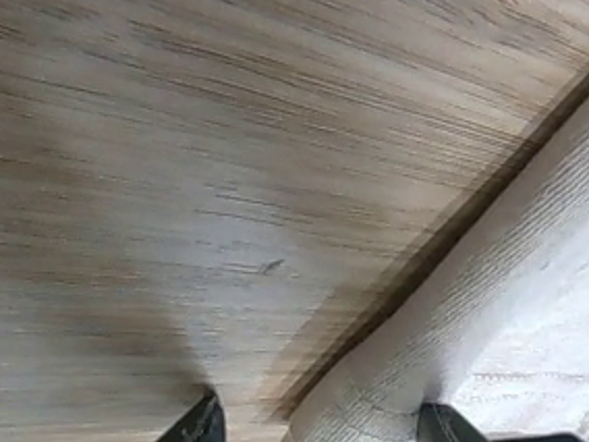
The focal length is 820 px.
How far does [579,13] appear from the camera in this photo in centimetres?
9.7

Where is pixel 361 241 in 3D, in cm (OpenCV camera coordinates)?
(1.0, 0.3, 12.0)

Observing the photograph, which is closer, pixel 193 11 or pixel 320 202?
pixel 193 11

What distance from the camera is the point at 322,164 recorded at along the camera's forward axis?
103 mm

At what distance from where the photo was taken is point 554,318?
159mm

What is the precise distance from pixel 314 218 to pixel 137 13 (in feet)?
0.14

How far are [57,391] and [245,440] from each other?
5.1 centimetres

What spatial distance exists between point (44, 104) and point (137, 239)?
0.99 inches

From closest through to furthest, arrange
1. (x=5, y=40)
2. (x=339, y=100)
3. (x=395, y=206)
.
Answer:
(x=5, y=40), (x=339, y=100), (x=395, y=206)

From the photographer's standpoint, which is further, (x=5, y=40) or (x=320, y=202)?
(x=320, y=202)

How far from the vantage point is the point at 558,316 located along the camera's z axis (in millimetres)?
158

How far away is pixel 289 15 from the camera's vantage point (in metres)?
0.08

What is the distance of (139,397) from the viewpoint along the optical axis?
13.4cm

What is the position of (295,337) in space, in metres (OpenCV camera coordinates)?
(0.000, 0.020, 0.136)

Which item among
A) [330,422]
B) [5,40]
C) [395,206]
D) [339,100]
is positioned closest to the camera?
[5,40]

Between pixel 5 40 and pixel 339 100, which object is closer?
pixel 5 40

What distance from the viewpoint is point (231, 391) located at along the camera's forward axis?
0.471 ft

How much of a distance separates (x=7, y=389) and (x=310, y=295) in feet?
0.15

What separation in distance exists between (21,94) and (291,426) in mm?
93

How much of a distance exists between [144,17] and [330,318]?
0.07m

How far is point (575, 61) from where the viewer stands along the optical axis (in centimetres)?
10.4

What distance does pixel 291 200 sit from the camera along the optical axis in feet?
0.35

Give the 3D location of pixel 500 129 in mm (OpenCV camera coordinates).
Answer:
(28, -12, 110)
